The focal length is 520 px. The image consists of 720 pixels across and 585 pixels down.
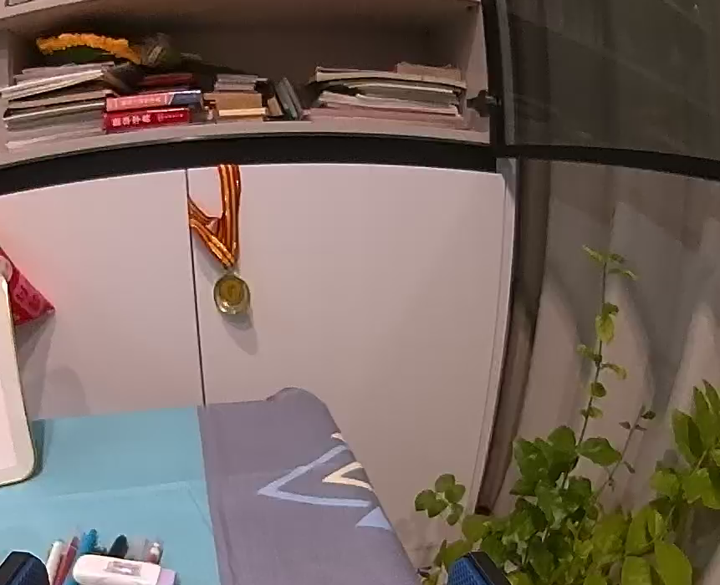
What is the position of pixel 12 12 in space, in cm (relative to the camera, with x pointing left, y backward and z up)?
(52.4, -63.0, 51.8)

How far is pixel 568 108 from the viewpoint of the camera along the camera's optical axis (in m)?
0.788

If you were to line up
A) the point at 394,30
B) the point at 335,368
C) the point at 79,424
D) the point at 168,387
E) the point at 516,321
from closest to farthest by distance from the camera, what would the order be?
the point at 79,424 → the point at 168,387 → the point at 335,368 → the point at 516,321 → the point at 394,30

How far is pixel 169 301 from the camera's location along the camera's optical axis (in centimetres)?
76.7

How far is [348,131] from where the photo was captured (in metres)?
0.803

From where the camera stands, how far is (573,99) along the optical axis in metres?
0.770

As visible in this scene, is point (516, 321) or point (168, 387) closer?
point (168, 387)

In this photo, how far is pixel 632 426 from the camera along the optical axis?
674 millimetres

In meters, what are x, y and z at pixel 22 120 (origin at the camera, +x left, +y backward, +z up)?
(0.531, -0.699, 0.323)

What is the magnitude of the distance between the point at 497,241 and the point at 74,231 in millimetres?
694

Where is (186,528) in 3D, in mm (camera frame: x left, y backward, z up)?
(147, -394, -203)

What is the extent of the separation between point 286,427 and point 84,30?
81.2cm

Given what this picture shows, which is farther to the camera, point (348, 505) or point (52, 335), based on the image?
point (52, 335)

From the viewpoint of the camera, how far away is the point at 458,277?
0.879m

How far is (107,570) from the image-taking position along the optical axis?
0.981 feet

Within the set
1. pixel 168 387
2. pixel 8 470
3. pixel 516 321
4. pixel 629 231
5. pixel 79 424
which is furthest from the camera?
pixel 516 321

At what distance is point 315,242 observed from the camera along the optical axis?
2.647 ft

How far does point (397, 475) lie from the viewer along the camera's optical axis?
937 mm

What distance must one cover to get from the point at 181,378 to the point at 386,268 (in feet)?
1.247

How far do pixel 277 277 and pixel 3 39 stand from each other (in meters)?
0.661

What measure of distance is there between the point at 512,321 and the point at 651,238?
0.340 meters

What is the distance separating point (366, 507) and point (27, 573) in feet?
1.328

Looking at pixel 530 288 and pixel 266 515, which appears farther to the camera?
pixel 530 288
